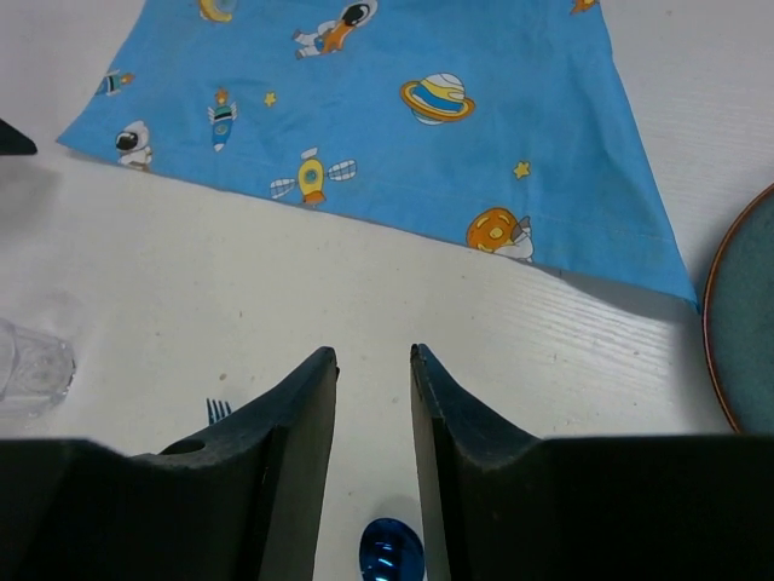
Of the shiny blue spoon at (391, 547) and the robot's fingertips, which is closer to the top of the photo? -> The robot's fingertips.
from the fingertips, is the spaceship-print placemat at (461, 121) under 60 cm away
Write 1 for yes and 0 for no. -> 1
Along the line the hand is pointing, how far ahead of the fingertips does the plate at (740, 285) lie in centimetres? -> 8.0 cm.
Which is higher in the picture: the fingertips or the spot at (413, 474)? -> The fingertips.
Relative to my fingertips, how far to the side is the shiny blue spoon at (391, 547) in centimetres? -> 0.6 cm right.
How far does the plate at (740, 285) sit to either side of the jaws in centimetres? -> 18.9 cm right.
